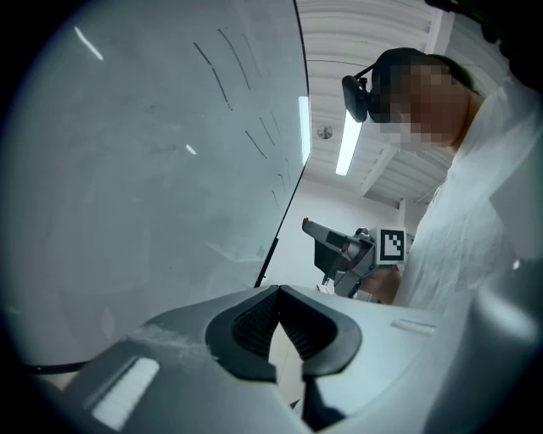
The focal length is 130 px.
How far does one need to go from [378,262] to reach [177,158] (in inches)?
12.30

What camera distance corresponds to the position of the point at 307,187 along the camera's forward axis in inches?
109.01

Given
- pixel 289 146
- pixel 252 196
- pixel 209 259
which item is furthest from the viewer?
pixel 289 146

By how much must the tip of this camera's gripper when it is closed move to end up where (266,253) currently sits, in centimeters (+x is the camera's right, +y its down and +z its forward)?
(-4.0, 10.6, 45.5)

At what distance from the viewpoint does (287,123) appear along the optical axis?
1.112ft

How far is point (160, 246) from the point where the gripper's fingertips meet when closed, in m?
0.152

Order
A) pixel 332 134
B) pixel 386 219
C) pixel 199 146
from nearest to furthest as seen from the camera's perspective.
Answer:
pixel 199 146 < pixel 332 134 < pixel 386 219

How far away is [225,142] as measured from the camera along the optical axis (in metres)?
0.175

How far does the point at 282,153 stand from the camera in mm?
380

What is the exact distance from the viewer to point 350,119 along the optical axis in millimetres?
1019

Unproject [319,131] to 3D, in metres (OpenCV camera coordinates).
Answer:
(0.568, -1.079, 1.378)

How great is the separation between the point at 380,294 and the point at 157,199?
361 mm

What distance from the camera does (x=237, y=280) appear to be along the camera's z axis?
0.371m

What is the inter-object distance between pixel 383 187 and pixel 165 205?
3149mm

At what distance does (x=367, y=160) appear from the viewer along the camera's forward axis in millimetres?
1776

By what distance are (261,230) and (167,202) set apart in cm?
31.9

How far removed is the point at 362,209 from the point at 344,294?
9.293 feet

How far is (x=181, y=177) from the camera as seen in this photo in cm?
13.3

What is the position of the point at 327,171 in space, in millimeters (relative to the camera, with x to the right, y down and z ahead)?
(1118, -960, 2460)

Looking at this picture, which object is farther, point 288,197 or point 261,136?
point 288,197

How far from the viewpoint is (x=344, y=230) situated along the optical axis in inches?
91.07

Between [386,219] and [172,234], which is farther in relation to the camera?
[386,219]

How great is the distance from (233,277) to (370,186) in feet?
8.844

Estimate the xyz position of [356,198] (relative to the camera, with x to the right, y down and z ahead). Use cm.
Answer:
(181.4, -41.7, 251.1)

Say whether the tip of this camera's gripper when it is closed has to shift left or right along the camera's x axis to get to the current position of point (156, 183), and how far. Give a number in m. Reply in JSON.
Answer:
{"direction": "left", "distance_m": 0.134}

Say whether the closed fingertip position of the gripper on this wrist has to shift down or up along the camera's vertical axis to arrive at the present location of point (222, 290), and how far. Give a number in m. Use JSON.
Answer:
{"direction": "down", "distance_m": 0.139}
